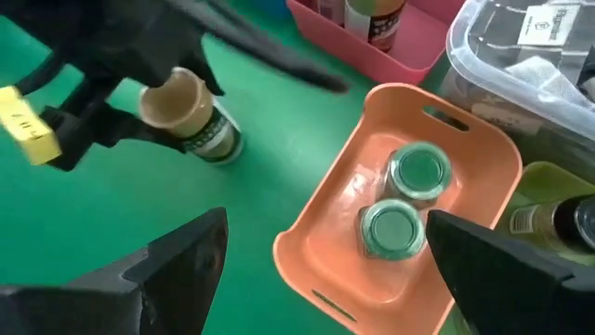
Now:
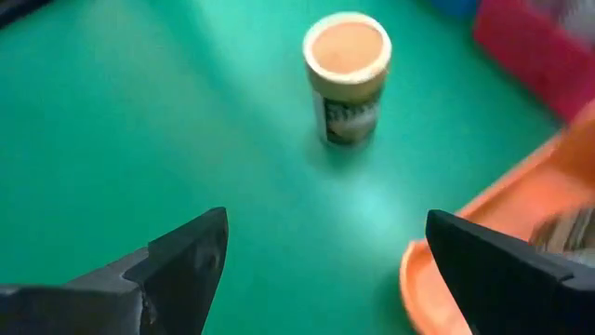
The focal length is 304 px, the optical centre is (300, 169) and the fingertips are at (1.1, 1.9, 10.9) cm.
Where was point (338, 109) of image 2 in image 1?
[190, 142]
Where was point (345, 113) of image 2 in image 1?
[196, 143]
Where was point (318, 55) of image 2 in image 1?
[149, 114]
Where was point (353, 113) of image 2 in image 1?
[202, 142]
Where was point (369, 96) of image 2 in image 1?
[207, 123]
